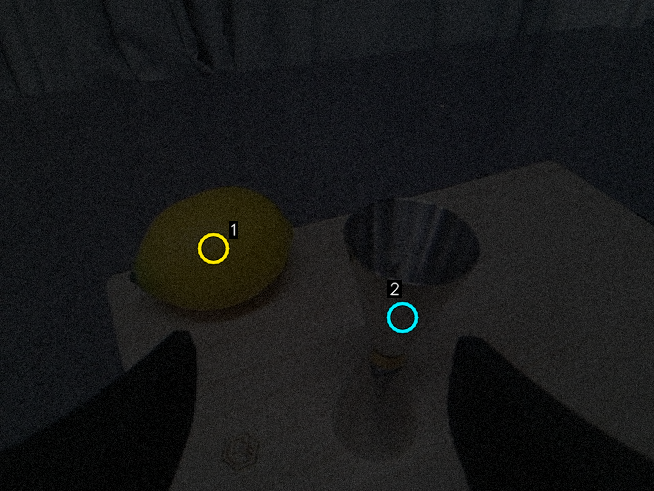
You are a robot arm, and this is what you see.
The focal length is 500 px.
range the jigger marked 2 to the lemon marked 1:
4.8 in
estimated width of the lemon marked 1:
3.0 in
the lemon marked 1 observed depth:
10.2 in
